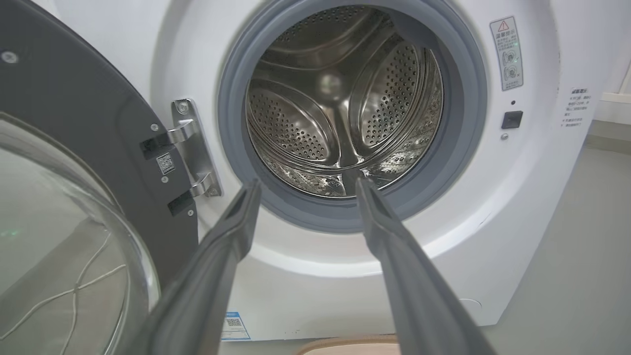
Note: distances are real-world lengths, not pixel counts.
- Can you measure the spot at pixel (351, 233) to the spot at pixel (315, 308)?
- approx. 18.5 cm
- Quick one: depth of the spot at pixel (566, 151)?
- approx. 30.6 cm
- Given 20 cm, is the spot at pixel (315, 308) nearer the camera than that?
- nope
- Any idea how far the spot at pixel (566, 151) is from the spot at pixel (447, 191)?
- approx. 15.5 cm
